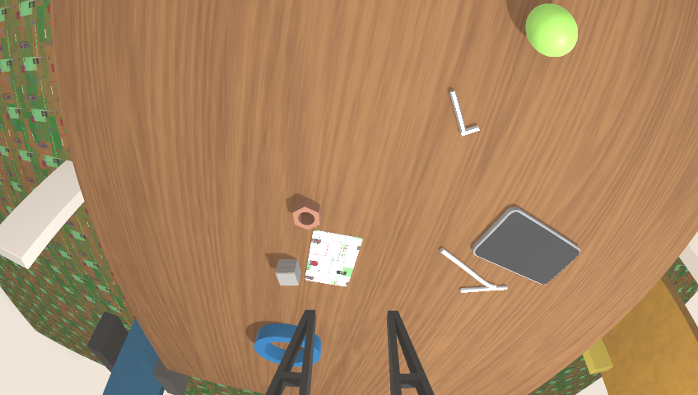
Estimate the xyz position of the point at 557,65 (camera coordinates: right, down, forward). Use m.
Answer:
(0.182, -0.115, 0.223)

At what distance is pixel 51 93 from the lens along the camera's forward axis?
109.3cm

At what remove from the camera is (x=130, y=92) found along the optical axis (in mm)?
248

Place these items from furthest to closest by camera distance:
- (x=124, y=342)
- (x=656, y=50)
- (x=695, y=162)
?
1. (x=124, y=342)
2. (x=695, y=162)
3. (x=656, y=50)

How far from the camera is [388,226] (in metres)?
0.334

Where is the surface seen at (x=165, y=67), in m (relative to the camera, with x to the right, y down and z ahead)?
(-0.163, -0.115, 0.236)

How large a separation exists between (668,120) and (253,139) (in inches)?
18.24

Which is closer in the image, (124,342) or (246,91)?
(246,91)

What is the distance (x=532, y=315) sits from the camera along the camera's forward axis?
17.38 inches

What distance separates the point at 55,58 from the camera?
0.714 feet

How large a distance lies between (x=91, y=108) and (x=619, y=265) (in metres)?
0.740

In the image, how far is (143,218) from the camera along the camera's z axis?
34.1 cm

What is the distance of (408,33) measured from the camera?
22.1 centimetres

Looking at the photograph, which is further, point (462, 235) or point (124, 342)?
point (124, 342)

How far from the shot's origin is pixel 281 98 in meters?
0.256

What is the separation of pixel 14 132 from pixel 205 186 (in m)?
2.196

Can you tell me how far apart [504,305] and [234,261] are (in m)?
0.384

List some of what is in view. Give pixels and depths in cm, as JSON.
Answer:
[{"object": "nut", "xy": [304, 219], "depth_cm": 32.4}, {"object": "block", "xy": [288, 272], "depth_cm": 34.9}, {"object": "card", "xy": [332, 257], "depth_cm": 36.3}, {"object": "hex key", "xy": [460, 116], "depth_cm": 25.4}, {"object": "ball", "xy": [551, 30], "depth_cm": 17.4}, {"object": "phone", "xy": [526, 247], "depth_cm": 33.8}]
